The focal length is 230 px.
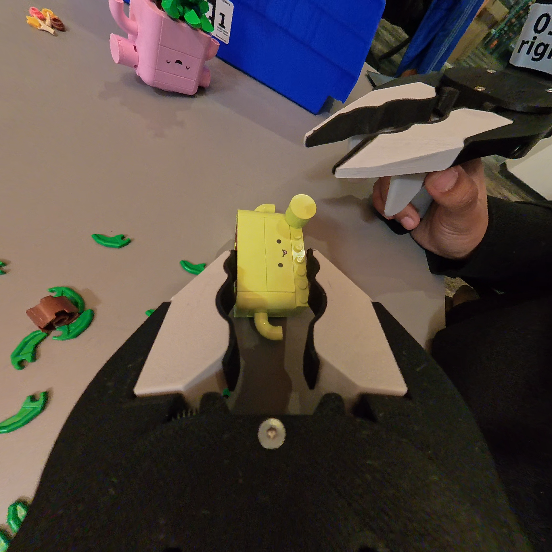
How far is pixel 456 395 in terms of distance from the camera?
0.202 ft

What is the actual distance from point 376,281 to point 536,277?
17.5 centimetres

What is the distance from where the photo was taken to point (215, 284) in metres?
0.102

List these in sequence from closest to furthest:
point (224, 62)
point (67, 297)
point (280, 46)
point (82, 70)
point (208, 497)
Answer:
point (208, 497), point (67, 297), point (82, 70), point (280, 46), point (224, 62)

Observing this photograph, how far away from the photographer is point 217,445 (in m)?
0.048

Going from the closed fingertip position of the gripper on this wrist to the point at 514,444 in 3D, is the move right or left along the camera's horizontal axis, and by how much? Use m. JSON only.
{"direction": "right", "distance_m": 0.140}

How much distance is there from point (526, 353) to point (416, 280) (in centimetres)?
9.2

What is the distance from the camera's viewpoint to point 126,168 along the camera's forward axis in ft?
0.532

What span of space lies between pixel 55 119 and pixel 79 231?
0.087 meters

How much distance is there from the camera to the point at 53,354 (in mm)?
113

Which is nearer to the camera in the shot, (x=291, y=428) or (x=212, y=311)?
(x=291, y=428)

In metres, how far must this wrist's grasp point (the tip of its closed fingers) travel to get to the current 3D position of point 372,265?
0.112

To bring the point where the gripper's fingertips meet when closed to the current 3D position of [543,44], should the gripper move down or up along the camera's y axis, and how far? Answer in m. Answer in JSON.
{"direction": "up", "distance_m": 0.128}

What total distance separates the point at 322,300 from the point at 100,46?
275 mm

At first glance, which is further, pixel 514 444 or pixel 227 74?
pixel 227 74

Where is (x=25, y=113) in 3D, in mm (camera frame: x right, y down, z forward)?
(-163, -106, 150)

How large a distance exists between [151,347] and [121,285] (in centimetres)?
8.1

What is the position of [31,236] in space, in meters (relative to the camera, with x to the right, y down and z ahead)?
(-0.135, -0.022, 0.127)

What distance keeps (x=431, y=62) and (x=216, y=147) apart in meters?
1.940

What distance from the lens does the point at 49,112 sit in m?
0.156

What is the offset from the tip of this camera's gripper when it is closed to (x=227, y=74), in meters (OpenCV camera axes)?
(-0.050, -0.194, 0.087)

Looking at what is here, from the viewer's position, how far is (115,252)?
14.0 centimetres

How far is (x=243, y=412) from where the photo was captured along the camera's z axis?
13.4cm

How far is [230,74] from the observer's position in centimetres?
24.1

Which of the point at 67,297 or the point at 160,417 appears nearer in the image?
the point at 160,417

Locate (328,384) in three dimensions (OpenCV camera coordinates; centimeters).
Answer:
(1.6, 3.3, 7.1)

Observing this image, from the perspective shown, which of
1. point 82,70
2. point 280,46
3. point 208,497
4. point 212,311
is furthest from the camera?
point 280,46
